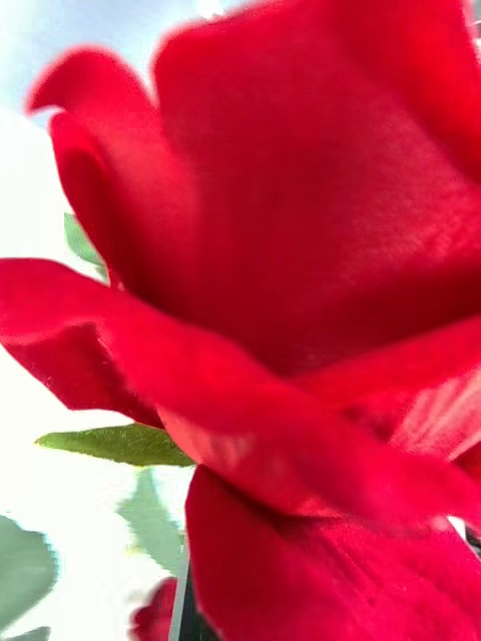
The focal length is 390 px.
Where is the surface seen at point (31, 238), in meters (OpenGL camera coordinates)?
(-0.180, 0.071, -0.339)

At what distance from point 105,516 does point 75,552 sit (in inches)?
1.35

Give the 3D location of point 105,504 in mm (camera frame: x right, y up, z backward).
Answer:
(-117, -163, -345)

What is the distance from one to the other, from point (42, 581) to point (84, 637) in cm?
12.5

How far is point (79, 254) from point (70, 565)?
264mm

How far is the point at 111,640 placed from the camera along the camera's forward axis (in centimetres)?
31.5

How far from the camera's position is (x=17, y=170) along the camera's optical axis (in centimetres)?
34.1

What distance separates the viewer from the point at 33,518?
0.987ft

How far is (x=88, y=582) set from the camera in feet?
1.06

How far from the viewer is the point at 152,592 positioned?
36.0 cm

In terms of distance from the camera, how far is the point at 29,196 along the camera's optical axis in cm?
34.5

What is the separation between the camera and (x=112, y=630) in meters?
0.33

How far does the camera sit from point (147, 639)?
0.32 m

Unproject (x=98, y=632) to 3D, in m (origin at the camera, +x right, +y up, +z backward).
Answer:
(-0.115, -0.258, -0.321)

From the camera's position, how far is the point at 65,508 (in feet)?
1.05
